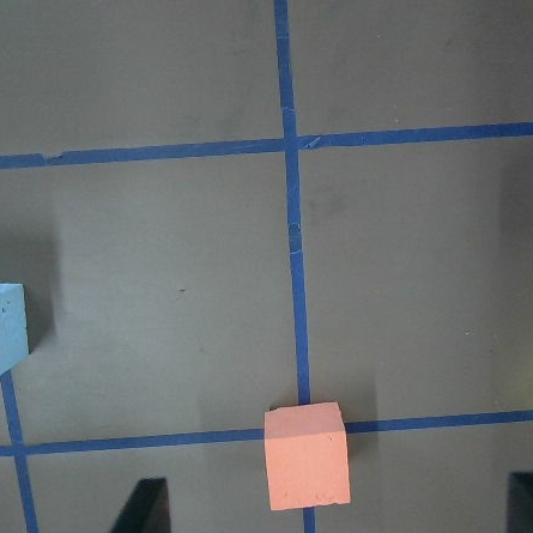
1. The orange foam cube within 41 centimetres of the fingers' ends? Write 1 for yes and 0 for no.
1
